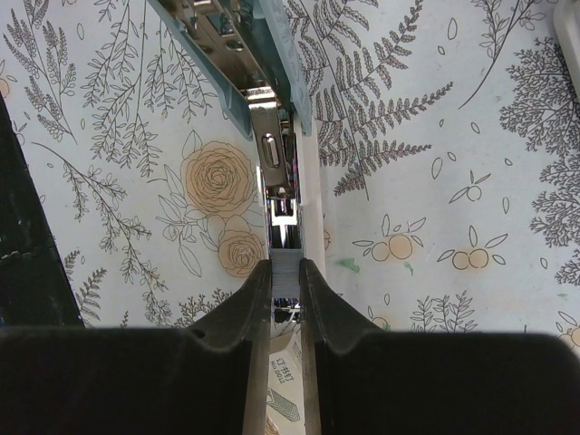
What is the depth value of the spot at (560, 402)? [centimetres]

3.0 cm

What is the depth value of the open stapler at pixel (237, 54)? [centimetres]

9.9 cm

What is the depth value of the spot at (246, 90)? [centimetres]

11.9 cm

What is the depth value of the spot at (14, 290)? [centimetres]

22.8 cm

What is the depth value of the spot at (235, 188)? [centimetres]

18.5 cm

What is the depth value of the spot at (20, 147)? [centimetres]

20.6 cm

